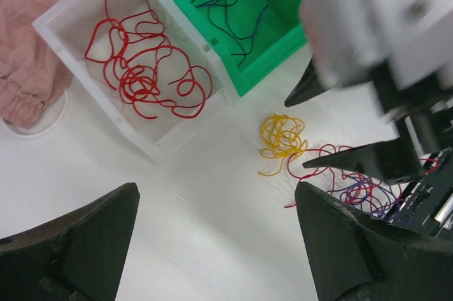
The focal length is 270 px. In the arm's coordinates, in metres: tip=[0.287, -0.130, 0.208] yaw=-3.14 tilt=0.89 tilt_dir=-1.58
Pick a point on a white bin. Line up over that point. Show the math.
White bin: pixel (64, 25)
Where the gripper would land: (215, 167)
Gap right in the picture: about -0.153 m
Gap up in the picture: about 0.150 m
Picture right, in the arm's axes = (cos(yaw), sin(yaw)) = (cos(-3.14), sin(-3.14)) = (-1.000, -0.002)
Picture up, in the arm's axes = (-sin(yaw), cos(yaw)) = (0.002, -1.000)
Move = gap right * picture right + gap up * picture up = -0.153 * (-1.000, -0.002) + 0.150 * (0.002, -1.000) = (0.153, -0.150) m
Target = tip + move = (0.287, -0.130) + (0.153, -0.150) = (0.440, -0.280) m
Length of the move = sqrt(0.153^2 + (-0.150)^2) = 0.214 m
Lined up already (within 0.02 m)? 0.214 >= 0.02, so no
